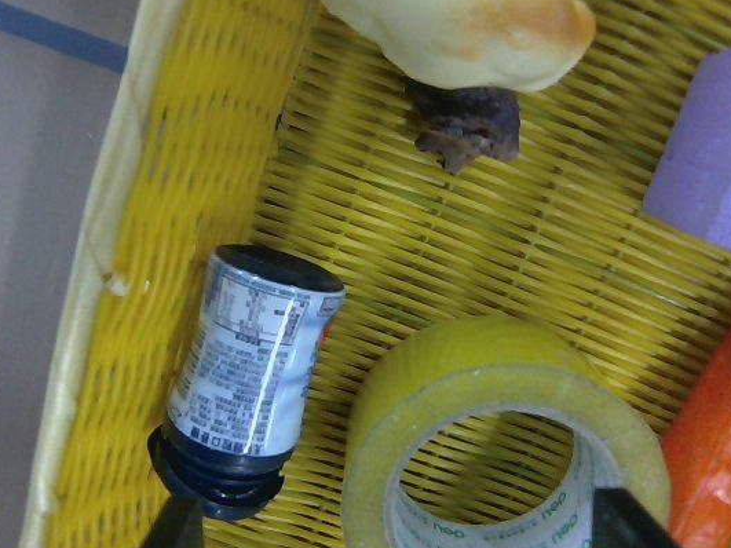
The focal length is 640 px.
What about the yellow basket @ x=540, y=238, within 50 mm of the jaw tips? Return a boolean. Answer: false
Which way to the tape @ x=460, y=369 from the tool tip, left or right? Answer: right
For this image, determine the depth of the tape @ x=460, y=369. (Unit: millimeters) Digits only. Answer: 209
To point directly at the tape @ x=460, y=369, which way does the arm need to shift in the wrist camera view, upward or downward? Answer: up
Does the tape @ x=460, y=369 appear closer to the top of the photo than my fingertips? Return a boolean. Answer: true
